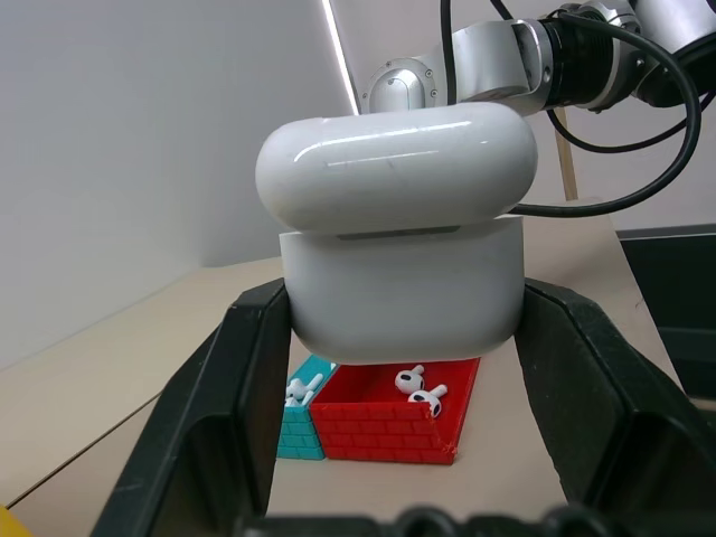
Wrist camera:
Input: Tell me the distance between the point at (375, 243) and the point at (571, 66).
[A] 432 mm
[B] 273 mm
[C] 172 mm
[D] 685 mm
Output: B
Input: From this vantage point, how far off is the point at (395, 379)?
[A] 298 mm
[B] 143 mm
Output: A
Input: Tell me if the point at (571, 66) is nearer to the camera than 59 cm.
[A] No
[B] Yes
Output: B
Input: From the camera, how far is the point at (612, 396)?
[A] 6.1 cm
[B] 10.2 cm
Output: A
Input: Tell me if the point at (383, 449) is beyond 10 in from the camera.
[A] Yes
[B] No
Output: B
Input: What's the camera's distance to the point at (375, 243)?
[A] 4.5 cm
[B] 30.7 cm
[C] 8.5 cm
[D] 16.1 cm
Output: C
